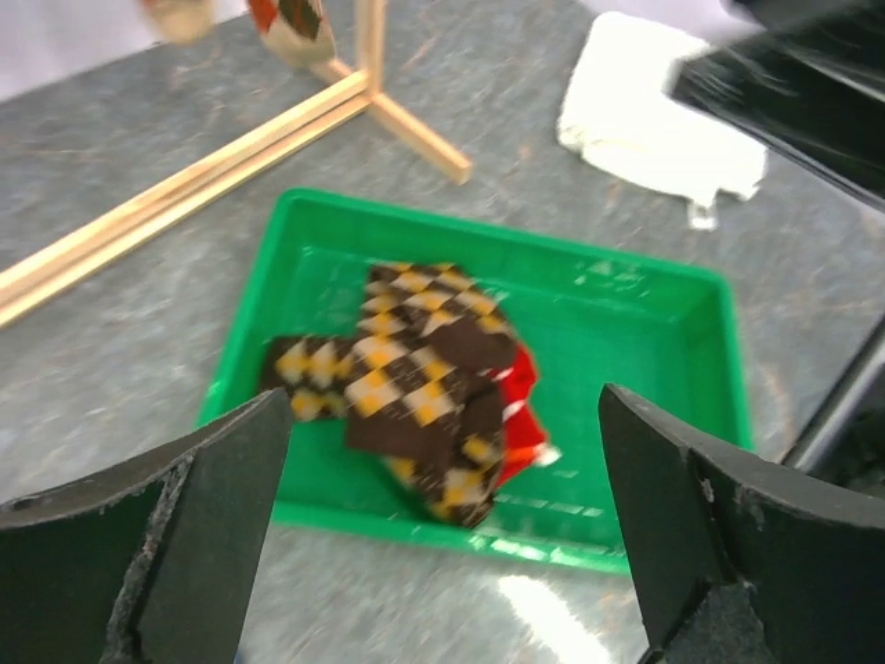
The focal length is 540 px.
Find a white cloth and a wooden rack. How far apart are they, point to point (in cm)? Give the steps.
White cloth: pixel (622, 123), depth ≈ 55.5 cm
Wooden rack: pixel (35, 280), depth ≈ 38.8 cm
Difference across the image ≈ 51.0 cm
Depth difference = 55.5 - 38.8 = 16.7 cm
Total distance = √(difference across the image² + depth difference²) = √(51.0² + 16.7²) = 53.7 cm
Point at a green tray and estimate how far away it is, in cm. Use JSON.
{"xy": [640, 324], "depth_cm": 48.3}
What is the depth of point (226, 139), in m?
0.51
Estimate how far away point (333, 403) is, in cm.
38.1
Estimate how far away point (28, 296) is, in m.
0.40
